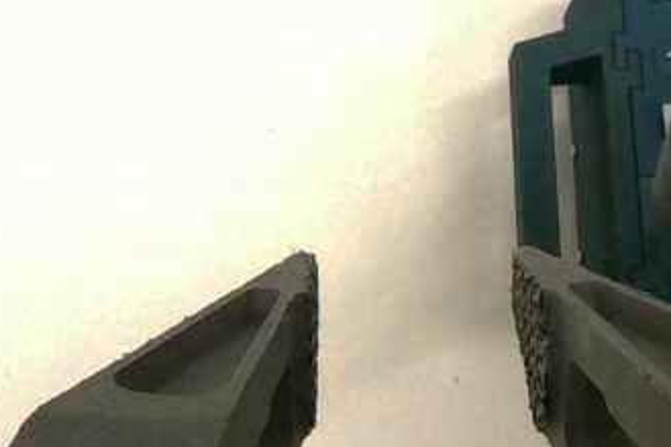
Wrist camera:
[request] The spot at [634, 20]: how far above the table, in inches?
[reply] 3.4
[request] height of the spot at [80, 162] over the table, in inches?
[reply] 0.0
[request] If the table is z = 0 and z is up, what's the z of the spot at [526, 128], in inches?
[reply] 3.4
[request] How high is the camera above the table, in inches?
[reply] 17.4
